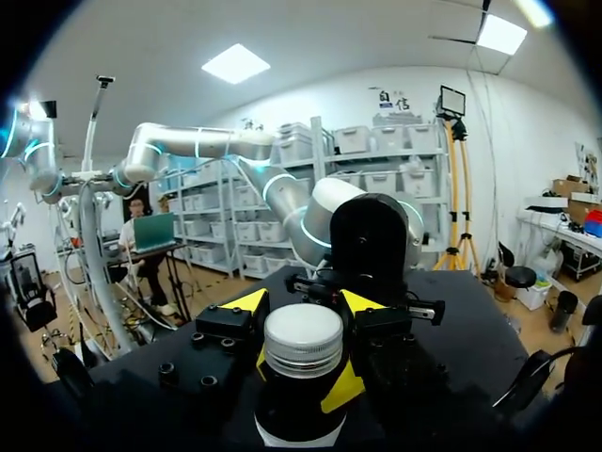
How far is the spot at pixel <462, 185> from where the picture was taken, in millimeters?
Somewhere near 1562mm.
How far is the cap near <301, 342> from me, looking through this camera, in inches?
Roughly 2.7in.
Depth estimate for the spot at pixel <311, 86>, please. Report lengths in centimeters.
213.5cm from the camera.
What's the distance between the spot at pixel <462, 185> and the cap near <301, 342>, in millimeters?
Approximately 2250mm.
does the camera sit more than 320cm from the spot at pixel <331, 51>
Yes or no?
No
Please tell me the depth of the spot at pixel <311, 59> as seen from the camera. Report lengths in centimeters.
Somewhere near 167.3cm.
